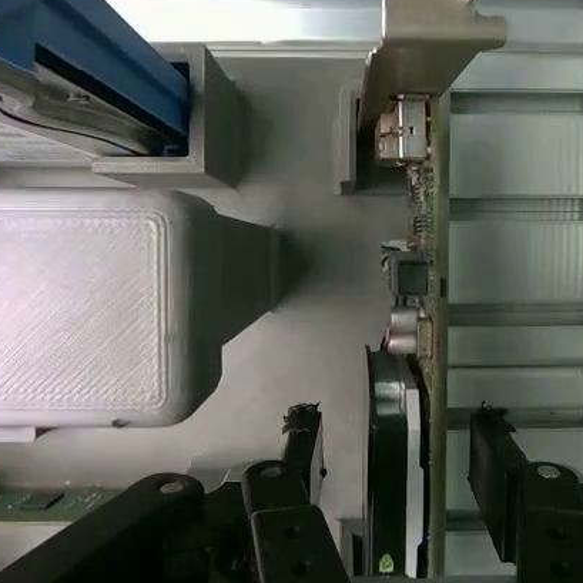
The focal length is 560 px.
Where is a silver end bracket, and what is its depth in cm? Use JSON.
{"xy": [411, 39], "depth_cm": 8.4}
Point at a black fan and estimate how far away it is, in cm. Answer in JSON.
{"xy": [392, 468], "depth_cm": 13.0}
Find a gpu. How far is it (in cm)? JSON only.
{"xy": [421, 230], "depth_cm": 13.6}
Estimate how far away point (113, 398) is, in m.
0.06
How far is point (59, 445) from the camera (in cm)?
20.3
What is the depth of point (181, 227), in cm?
6.6
